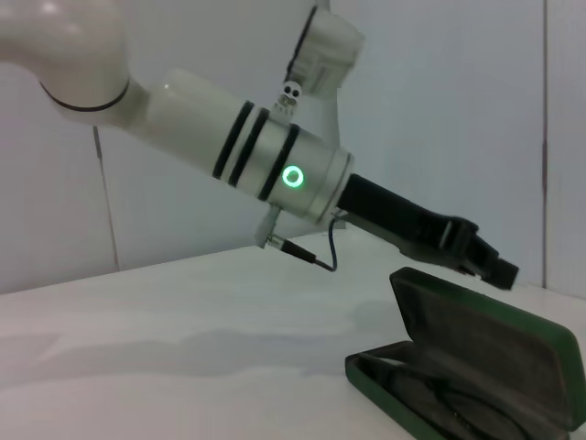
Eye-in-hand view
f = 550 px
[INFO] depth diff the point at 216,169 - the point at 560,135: -19 centimeters
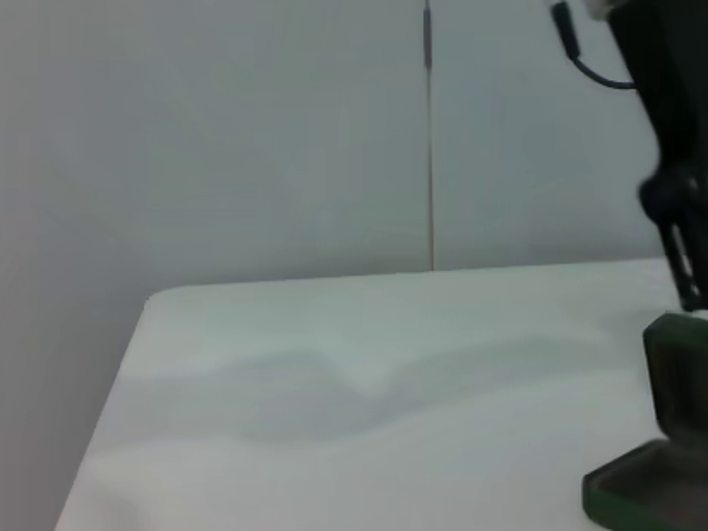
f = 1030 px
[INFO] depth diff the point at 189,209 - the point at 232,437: 22 centimeters
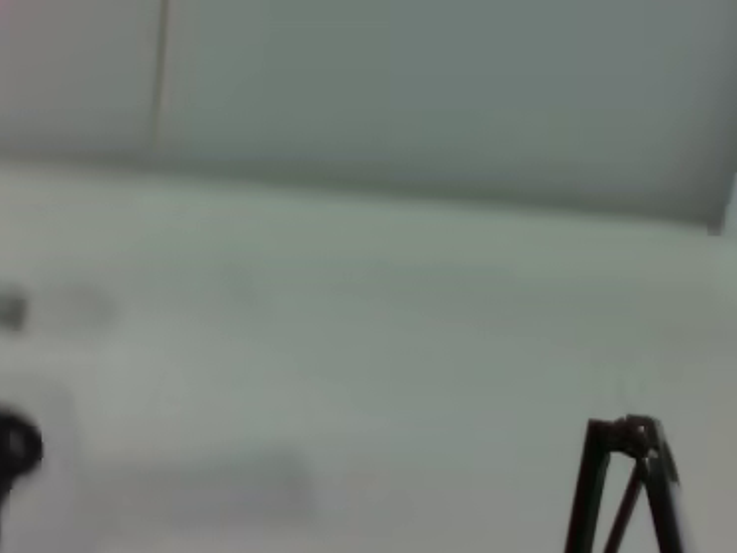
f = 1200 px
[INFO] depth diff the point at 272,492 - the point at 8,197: -21 centimeters
